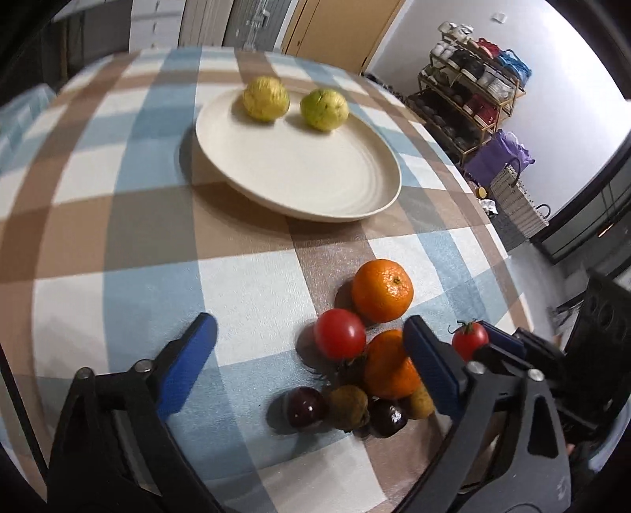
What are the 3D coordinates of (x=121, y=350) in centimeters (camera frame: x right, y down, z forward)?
(-10.4, 5.7, 9.4)

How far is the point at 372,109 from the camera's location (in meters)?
0.374

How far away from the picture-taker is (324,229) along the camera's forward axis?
18.7 cm

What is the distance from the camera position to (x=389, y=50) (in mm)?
1767

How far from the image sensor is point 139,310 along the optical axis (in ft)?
0.362

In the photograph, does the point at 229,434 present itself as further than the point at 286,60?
No

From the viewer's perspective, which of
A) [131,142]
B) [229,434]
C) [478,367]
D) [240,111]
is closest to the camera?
[478,367]

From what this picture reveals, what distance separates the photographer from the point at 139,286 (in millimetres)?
117

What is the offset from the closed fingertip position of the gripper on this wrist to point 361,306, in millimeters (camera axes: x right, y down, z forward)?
(32, 1, 14)

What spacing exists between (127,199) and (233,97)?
0.491ft

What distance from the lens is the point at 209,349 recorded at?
101mm

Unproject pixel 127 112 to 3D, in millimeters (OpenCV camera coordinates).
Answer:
(-202, -149, 181)

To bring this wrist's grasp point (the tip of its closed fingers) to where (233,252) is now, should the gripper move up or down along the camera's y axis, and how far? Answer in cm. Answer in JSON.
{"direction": "up", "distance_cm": 3.1}

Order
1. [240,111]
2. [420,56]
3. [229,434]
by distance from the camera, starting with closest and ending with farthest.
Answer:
[229,434]
[240,111]
[420,56]

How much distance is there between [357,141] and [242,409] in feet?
0.922

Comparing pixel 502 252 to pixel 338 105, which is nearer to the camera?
pixel 338 105

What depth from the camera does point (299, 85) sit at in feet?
1.079

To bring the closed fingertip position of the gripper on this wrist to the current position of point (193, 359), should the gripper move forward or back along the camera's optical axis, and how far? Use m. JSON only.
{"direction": "back", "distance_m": 0.048}

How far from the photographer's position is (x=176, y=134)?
18.7cm

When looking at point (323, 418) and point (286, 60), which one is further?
point (286, 60)

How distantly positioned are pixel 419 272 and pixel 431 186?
0.525 feet

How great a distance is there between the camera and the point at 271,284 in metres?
0.150

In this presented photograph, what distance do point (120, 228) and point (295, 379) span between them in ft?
0.491

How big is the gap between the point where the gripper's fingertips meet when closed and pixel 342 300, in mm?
38

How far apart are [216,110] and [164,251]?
0.476 feet

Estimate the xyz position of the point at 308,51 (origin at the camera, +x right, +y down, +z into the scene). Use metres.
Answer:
(-0.014, -1.846, 1.749)

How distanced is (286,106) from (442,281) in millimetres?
230
